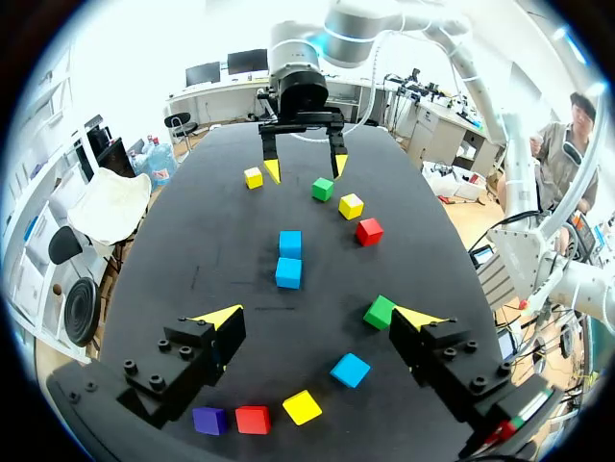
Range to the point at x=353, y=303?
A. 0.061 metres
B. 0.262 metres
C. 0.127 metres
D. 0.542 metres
B
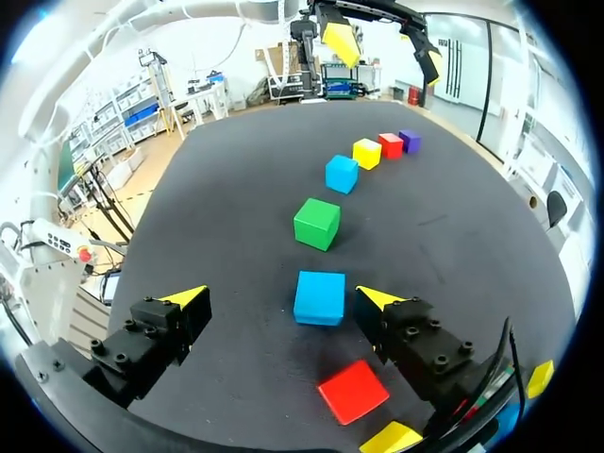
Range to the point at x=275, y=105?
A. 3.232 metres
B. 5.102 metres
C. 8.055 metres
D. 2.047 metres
A
